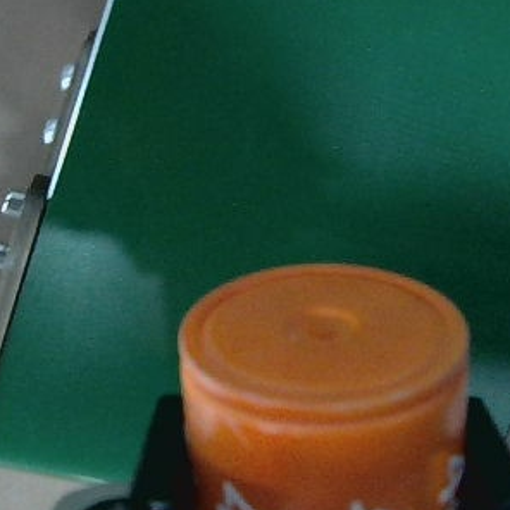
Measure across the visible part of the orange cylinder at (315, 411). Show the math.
Real span ≈ 4.7 cm
Endpoints: (183, 411), (466, 411)
Span in pixels = 466 - 183 = 283 px
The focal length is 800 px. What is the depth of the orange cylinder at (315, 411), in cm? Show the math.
Depth = focal length × real span / span in pixels = 800 × 4.7 / 283 = 13.3 cm
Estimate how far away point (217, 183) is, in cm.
20.7
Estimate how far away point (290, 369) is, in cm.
13.1
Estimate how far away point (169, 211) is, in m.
0.207
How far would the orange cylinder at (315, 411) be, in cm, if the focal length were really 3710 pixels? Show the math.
Depth = focal length × real span / span in pixels = 3710 × 4.7 / 283 = 61.6 cm
